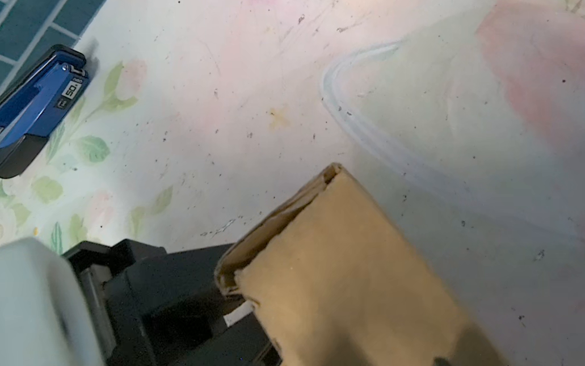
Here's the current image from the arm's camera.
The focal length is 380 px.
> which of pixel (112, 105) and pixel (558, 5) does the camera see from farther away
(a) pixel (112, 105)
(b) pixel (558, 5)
a
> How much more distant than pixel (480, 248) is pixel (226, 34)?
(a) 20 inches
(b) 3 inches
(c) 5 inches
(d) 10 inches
c
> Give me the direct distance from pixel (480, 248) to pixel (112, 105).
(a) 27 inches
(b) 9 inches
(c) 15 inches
c
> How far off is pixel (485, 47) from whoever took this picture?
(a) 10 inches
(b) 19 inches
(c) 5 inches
a
